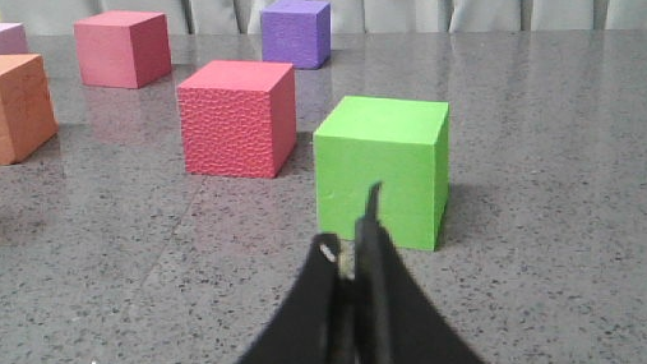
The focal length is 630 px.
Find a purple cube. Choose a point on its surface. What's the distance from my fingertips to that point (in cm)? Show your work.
Where the fingertips would meet: pixel (356, 279), depth ≈ 11.7 cm
Purple cube: pixel (295, 24), depth ≈ 62.1 cm
Forward = object depth - fingertip depth = 62.1 - 11.7 = 50.4 cm
Right of the fingertips ≈ -4.8 cm
Down from the fingertips ≈ -11.3 cm
Total distance = √(forward² + right² + down²) = √(50.4² + (-4.8)² + (-11.3)²) = 51.9 cm
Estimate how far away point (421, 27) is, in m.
0.77
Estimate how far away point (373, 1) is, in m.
0.76
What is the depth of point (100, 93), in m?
0.57
